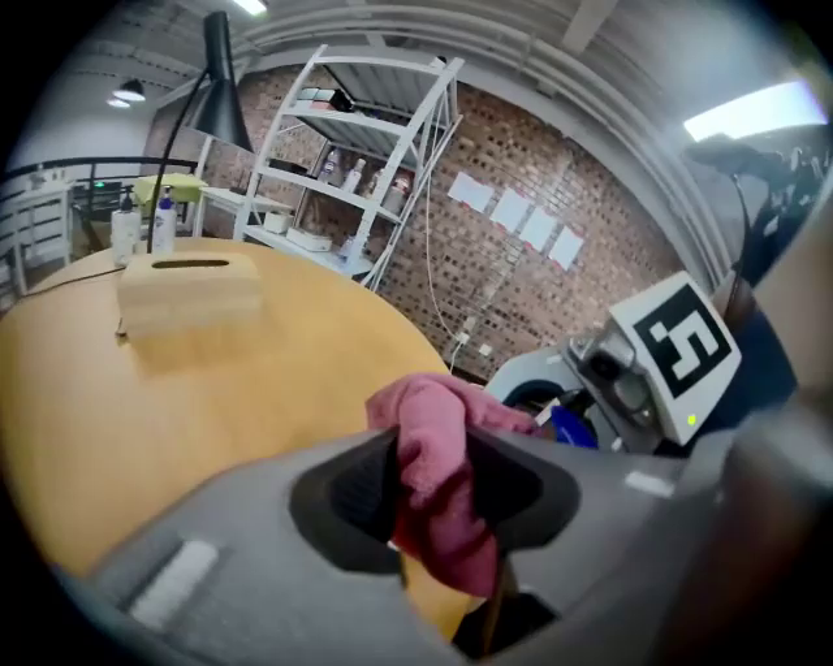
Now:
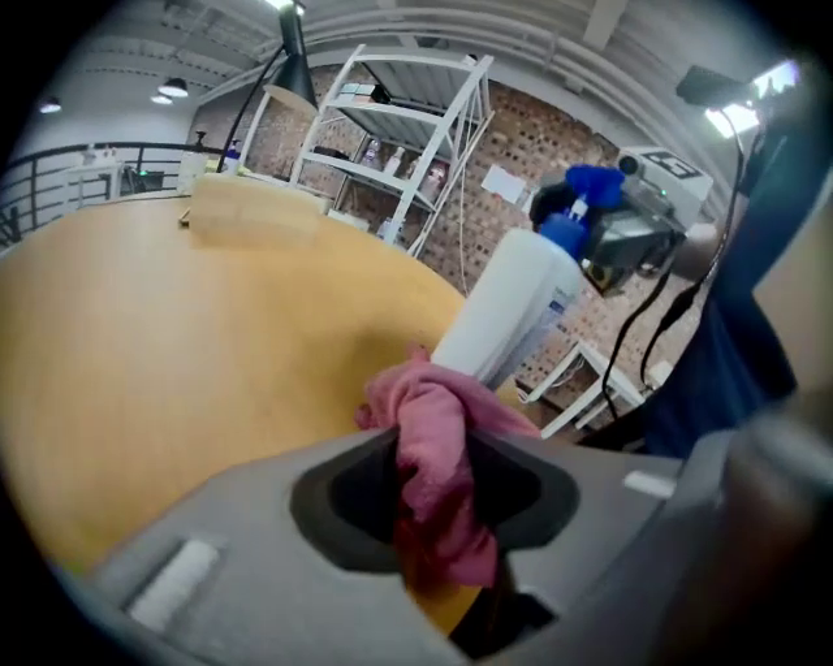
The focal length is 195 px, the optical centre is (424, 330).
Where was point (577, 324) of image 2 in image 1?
[547, 328]
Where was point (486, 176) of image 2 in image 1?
[452, 184]
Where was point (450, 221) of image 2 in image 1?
[417, 232]
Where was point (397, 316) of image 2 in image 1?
[361, 426]
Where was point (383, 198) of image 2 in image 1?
[346, 208]
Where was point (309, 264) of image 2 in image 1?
[261, 372]
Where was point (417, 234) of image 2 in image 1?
[383, 247]
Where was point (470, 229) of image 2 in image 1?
[437, 240]
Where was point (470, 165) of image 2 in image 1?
[436, 173]
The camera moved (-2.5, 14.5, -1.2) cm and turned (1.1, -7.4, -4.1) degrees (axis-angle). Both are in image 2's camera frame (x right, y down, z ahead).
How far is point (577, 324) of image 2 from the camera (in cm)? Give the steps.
Same point in image 1: (547, 328)
Lens distortion: too large to triangulate
Estimated depth ≈ 141.4 cm
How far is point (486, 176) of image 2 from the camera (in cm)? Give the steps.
Same point in image 1: (452, 184)
Lens distortion: too large to triangulate
Estimated depth ≈ 122.3 cm
